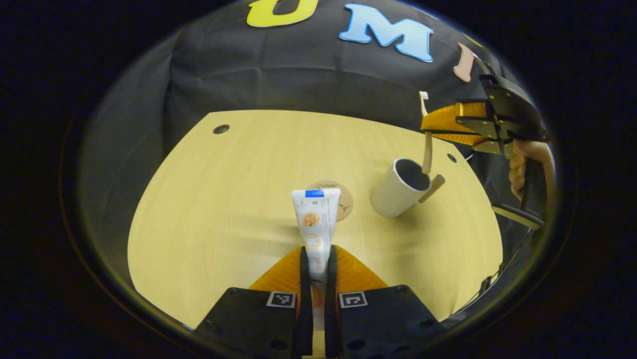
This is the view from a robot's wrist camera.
The range from the camera to the point at (244, 86) is fifty-two centimetres.
Of the point at (277, 160) and the point at (404, 199), the one with the larger depth is the point at (277, 160).
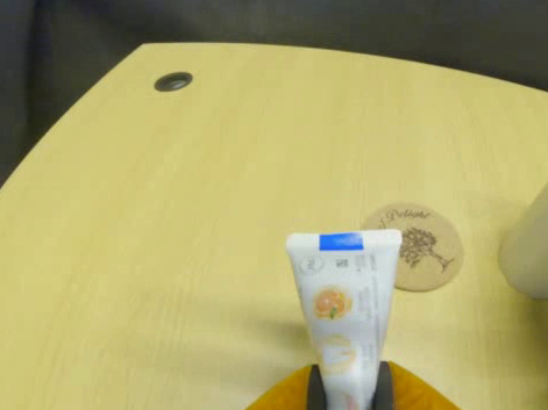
The range from the camera to the point at (263, 14) is seventy-six centimetres.
Of the point at (504, 35) and the point at (260, 19), the one with the larger depth is the point at (260, 19).
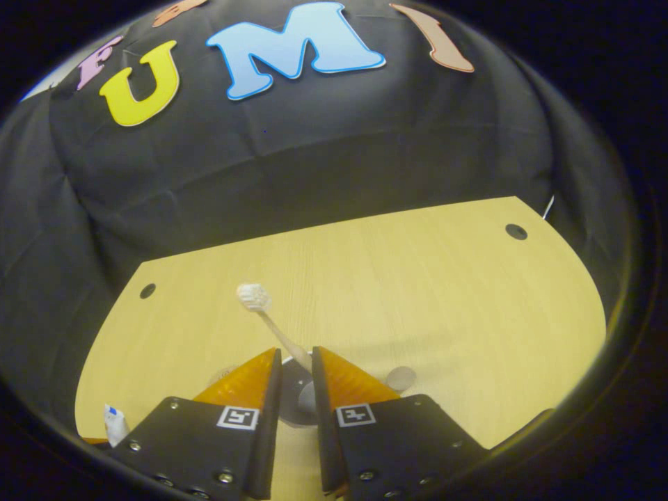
The range from the camera to the point at (476, 266) is thirty-two centimetres.
Of the point at (314, 309) and the point at (416, 360), the one with the larger depth is the point at (314, 309).
